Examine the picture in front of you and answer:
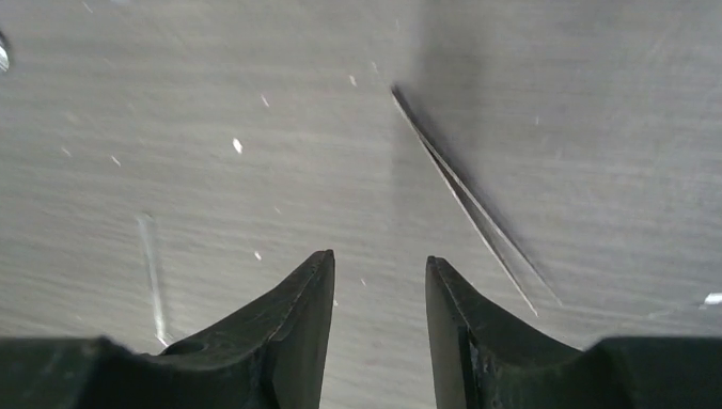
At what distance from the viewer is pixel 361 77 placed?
19.9 cm

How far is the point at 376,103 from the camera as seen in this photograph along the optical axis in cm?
20.1

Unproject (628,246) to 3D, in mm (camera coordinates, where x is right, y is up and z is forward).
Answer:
(114, -18, 190)

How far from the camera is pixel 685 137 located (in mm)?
167

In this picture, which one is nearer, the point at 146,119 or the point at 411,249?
the point at 411,249

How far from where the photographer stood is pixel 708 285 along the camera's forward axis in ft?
0.607

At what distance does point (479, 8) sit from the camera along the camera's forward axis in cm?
17.3

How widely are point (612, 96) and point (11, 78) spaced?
30.4cm

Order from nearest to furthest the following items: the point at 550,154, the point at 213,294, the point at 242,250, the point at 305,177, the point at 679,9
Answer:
the point at 679,9, the point at 550,154, the point at 305,177, the point at 242,250, the point at 213,294

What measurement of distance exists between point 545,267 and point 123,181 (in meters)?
0.231

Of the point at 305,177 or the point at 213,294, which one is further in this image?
the point at 213,294

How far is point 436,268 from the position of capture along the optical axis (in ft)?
0.427

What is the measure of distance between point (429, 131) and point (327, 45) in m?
0.057

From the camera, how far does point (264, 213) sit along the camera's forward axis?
245mm

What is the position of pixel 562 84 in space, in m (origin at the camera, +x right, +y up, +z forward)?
(0.078, 0.046, 0.174)

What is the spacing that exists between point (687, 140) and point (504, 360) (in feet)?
0.506

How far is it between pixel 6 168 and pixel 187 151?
13.8 centimetres

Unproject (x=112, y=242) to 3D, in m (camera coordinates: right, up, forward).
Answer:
(-0.153, -0.024, 0.292)

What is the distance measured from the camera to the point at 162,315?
0.305 metres

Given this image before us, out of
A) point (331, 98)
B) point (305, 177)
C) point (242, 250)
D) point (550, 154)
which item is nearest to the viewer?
point (550, 154)

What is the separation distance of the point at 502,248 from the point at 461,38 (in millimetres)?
93

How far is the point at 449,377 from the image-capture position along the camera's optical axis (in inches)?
3.57

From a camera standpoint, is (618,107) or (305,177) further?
(305,177)
